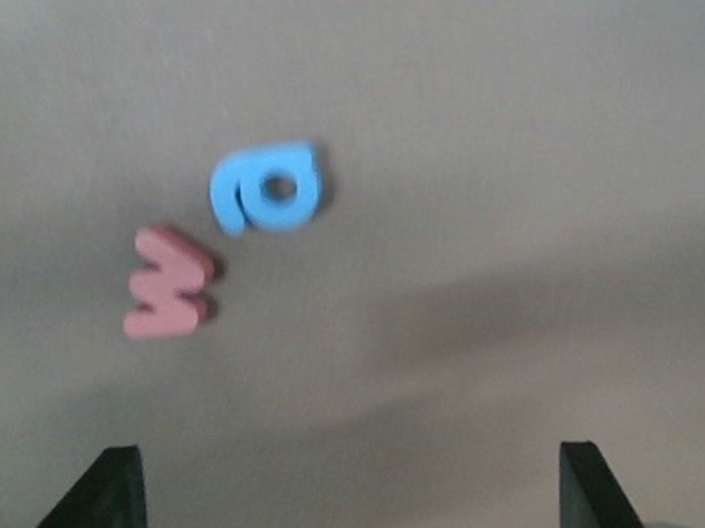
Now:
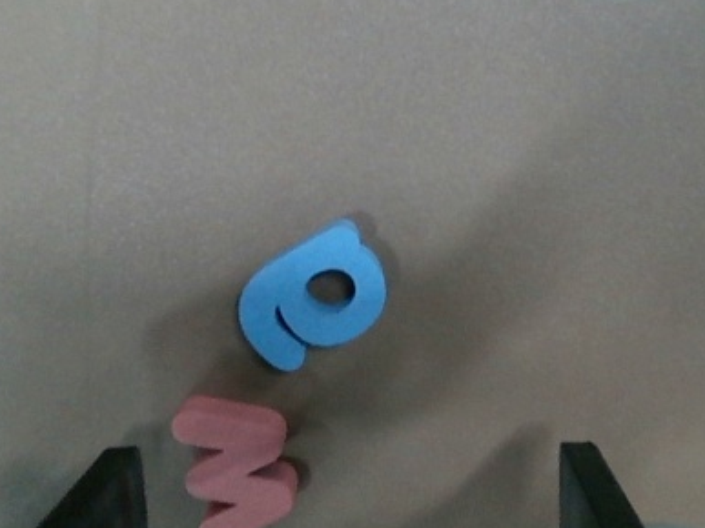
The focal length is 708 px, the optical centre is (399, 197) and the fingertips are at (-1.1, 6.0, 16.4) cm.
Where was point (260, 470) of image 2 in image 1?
[184, 296]
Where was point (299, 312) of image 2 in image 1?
[252, 196]
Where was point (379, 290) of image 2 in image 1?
[313, 202]
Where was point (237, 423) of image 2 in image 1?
[179, 255]
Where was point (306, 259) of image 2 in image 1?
[268, 160]
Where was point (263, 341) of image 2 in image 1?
[220, 206]
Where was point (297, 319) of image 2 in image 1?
[249, 201]
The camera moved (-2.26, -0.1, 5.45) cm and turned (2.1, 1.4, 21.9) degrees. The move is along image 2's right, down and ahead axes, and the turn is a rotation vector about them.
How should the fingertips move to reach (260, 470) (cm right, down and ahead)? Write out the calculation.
Match in image 1: (184, 296)
Lens distortion: small
Without the rotation = (184, 296) rotated by (-2.1, -1.4, -21.9) degrees = (222, 400)
Parallax in y = 400 - 470 = -70 px
Pixels from centre = 400 - 197 = 203 px
Depth = (focal length · move down - pixels from centre · move ahead) / parallax = (708 · (-0.1) - 203 · 5.45) / (-70) = (-70.8 - 1106.35) / (-70) = -1177.15 / (-70) = 16.8 cm
Right of the camera = (x - centre x) · depth / focal length = (260 - 399) · 16.8 / 708 = -3.3 cm
Down from the camera = (y - centre y) · depth / focal length = (470 - 197) · 16.8 / 708 = 6.5 cm
From the fingertips = (right, down, depth) - fingertips = (-3.3, 6.5, 16.8) - (-1.1, 6.0, 16.4) = (-2.2, 0.5, 0.4) cm
Would the fingertips close on that exact spot? maybe
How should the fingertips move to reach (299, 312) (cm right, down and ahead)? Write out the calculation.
Match in image 1: (252, 196)
Lens distortion: small
Without the rotation = (252, 196) rotated by (-2.1, -1.4, -21.9) degrees = (249, 280)
Parallax in x = 249 - 299 = -50 px
Pixels from centre = 249 - 399 = -150 px
Depth = (focal length · move right - pixels from centre · move ahead) / parallax = (708 · (-2.26) - (-150) · 5.45) / (-50) = (-1600.08 - (-817.5)) / (-50) = -782.58 / (-50) = 15.7 cm
Right of the camera = (x - centre x) · depth / focal length = (299 - 399) · 15.7 / 708 = -2.2 cm
Down from the camera = (y - centre y) · depth / focal length = (312 - 197) · 15.7 / 708 = 2.6 cm
From the fingertips = (right, down, depth) - fingertips = (-2.2, 2.6, 15.7) - (-1.1, 6.0, 16.4) = (-1.1, -3.4, -0.7) cm
Would the fingertips close on that exact spot? no
